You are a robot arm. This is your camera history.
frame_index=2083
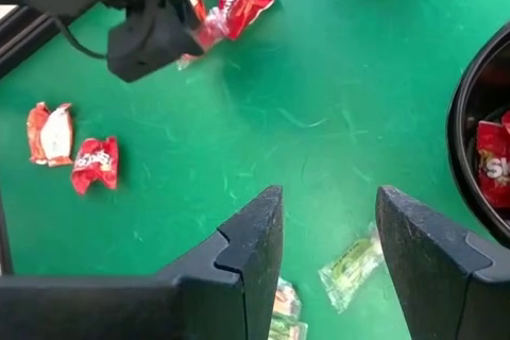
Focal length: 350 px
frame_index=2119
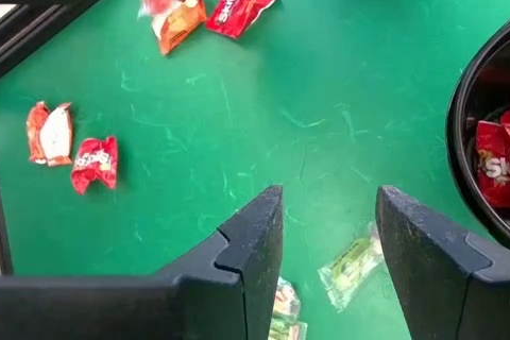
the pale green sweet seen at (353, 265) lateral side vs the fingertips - right
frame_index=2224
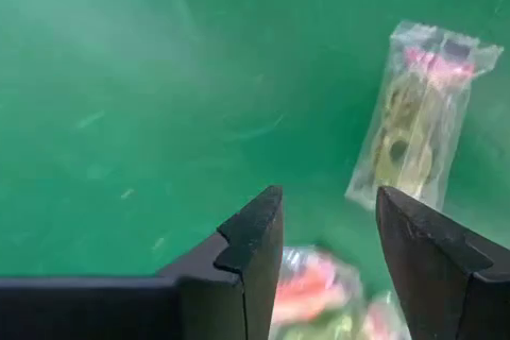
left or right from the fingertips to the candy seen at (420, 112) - right
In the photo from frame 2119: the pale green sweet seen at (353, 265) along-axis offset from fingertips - 14.4 cm
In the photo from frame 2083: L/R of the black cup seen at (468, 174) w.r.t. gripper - right
